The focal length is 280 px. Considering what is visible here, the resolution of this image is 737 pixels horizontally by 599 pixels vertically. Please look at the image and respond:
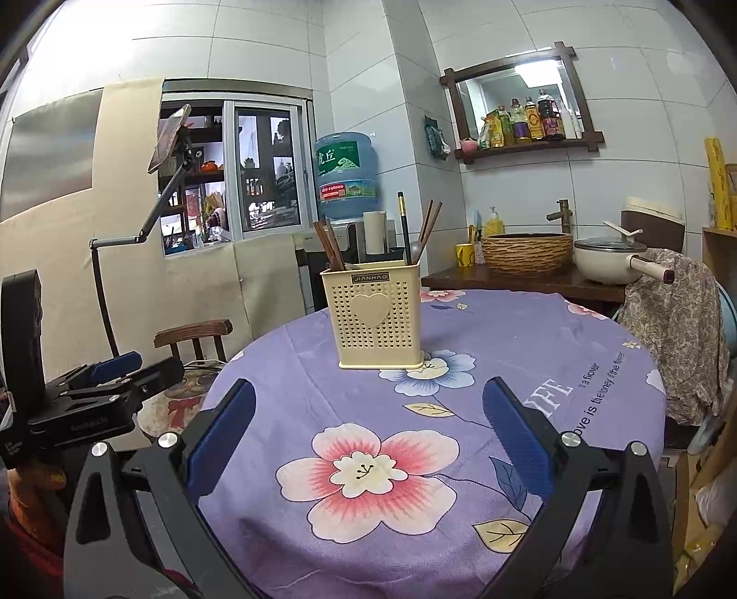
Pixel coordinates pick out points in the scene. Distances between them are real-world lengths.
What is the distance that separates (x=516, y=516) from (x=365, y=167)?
124.5 cm

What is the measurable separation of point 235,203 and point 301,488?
1184mm

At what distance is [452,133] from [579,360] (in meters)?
1.377

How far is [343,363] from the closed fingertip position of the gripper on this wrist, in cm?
32.9

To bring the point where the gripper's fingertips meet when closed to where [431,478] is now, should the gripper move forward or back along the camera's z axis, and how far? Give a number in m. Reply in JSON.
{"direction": "forward", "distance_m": 0.075}

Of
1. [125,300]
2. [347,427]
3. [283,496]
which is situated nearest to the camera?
[283,496]

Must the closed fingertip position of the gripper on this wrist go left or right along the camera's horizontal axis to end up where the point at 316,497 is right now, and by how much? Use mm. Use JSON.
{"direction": "left", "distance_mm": 46}

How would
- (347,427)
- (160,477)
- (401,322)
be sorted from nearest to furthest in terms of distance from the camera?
(160,477) < (347,427) < (401,322)

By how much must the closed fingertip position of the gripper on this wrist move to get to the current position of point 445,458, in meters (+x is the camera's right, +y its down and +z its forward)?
(0.071, 0.113, 0.097)

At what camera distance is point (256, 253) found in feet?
3.833

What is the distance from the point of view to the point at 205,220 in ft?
3.738

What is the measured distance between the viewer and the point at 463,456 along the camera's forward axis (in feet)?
0.724

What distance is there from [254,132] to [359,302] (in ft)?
4.090

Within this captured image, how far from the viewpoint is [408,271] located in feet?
1.245

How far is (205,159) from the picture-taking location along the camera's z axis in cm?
111.6

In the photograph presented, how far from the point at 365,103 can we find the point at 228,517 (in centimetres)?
154.1

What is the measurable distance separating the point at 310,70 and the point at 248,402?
5.771 feet

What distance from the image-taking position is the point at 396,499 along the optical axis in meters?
0.189

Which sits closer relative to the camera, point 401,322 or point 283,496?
point 283,496

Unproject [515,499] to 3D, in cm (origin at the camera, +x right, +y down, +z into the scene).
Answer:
(11.5, 15.7, 15.6)

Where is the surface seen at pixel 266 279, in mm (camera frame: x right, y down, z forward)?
(-452, -81, 1213)

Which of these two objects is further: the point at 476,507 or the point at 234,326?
the point at 234,326

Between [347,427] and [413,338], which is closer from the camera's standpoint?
[347,427]

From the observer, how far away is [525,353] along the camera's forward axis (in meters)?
0.388

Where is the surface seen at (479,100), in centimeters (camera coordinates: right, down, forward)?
(58.4, -103.4, 114.2)

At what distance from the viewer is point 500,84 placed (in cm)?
101.8

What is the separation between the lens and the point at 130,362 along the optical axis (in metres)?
0.195
